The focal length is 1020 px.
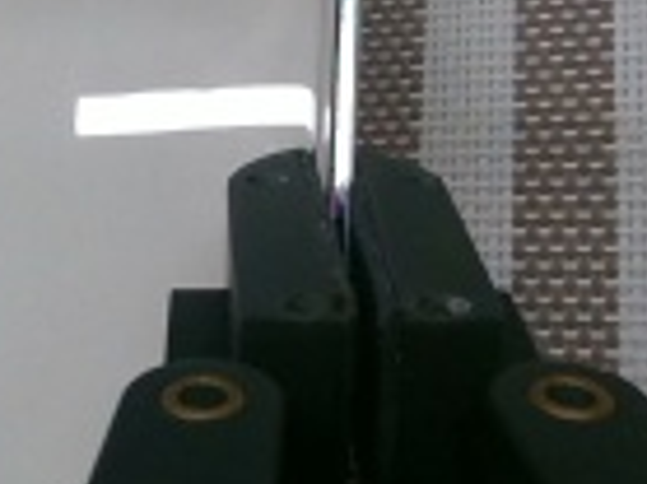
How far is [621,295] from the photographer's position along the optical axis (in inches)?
4.43

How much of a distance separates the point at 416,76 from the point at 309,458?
0.064 meters

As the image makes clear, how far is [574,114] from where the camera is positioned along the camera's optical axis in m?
0.119

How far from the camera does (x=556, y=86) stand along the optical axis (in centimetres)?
12.1

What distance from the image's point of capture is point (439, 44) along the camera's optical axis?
0.417 ft

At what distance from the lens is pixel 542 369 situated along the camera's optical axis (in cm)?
7.3

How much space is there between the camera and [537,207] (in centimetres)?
11.8

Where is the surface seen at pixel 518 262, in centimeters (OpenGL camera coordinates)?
(2.2, -0.2, -11.7)

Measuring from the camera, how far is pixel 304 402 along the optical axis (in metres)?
0.075

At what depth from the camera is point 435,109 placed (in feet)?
0.409

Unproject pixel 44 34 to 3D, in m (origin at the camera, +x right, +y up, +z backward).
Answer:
(-0.037, 0.027, -0.129)

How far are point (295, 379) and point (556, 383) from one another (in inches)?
0.72

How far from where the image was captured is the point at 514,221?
0.118 m

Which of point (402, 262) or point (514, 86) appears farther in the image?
point (514, 86)

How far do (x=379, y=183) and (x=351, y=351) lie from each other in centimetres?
2.0

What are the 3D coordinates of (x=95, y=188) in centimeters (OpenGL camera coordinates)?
(-2.7, 0.6, -11.8)

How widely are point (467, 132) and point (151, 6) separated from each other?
0.137 ft
